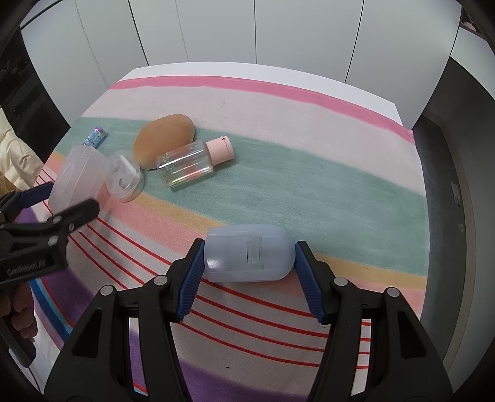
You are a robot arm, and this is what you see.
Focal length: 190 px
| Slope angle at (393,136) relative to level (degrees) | 0 |
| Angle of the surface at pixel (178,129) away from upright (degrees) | 78 |
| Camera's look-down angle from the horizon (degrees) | 64 |
